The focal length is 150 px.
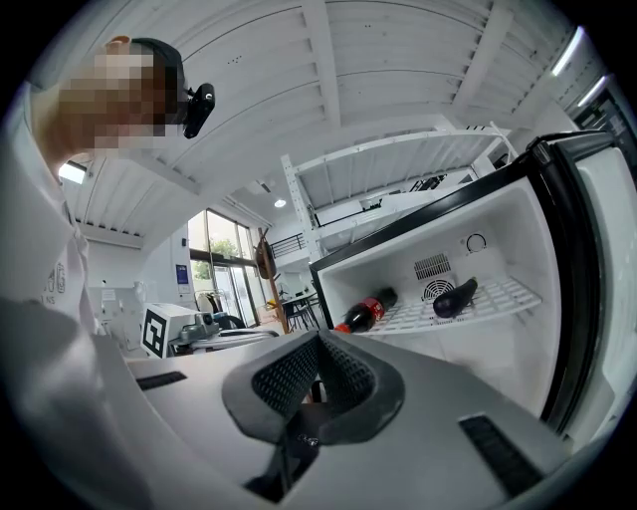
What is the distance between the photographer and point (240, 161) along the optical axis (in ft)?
4.891

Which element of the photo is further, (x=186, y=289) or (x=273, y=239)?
(x=273, y=239)

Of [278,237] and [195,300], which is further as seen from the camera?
[278,237]

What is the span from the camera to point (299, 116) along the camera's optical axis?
1.238 meters

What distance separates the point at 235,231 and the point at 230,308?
9.714 ft

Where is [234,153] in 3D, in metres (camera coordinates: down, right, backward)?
(-1.179, -0.980, -1.406)

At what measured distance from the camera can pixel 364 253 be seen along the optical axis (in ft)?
0.796

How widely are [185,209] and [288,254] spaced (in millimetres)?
4944

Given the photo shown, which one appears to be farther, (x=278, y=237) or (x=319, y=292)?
(x=278, y=237)

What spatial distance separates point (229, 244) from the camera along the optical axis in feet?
16.058

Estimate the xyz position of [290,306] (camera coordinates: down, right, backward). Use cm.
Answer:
(118.9, -68.9, -341.9)

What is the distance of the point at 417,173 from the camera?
45.71 inches

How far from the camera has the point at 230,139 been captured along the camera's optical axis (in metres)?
1.227

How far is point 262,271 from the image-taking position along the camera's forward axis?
1008mm

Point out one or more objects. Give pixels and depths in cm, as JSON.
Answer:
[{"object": "eggplant", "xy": [456, 296], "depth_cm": 18.8}]

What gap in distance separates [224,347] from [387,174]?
138.6 centimetres

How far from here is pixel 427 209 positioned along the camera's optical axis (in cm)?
16.6

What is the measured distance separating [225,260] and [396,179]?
5061mm
